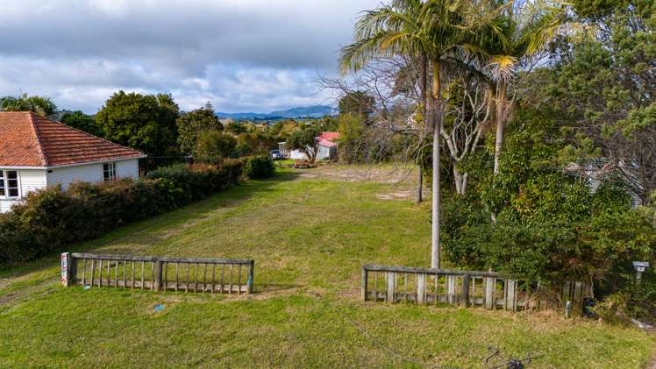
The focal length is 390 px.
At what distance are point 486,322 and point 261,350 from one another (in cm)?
383

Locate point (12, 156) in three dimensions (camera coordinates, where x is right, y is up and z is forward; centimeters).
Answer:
(-1243, 111, 1534)

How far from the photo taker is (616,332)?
6363 millimetres

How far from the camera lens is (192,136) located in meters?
30.9

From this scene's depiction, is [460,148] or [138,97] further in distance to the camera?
[138,97]

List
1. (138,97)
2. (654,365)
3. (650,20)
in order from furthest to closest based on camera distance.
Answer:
(138,97) → (650,20) → (654,365)

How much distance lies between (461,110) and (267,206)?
1037cm

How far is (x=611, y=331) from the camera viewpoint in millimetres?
6398

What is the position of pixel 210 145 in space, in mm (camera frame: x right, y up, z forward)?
(-8872, 2968, 29266)

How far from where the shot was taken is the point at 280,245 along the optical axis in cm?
1196

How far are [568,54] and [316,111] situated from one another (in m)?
6.90

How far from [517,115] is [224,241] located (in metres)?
9.07

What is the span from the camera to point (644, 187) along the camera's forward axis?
7.52m

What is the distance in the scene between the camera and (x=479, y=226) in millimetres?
7668

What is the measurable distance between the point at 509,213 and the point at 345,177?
23.3 m

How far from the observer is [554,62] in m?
8.26

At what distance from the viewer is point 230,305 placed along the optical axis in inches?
293

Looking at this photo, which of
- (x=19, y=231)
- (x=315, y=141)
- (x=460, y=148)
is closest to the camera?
(x=19, y=231)

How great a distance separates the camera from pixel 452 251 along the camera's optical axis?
866cm

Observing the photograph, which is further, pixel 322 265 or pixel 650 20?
pixel 322 265

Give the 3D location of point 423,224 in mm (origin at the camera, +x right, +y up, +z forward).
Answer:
(3550, -1505, 14516)

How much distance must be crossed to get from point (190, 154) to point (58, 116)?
969 cm
